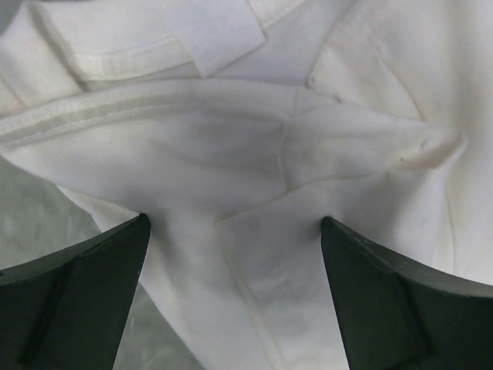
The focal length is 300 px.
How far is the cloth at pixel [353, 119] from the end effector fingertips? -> 0.073 metres
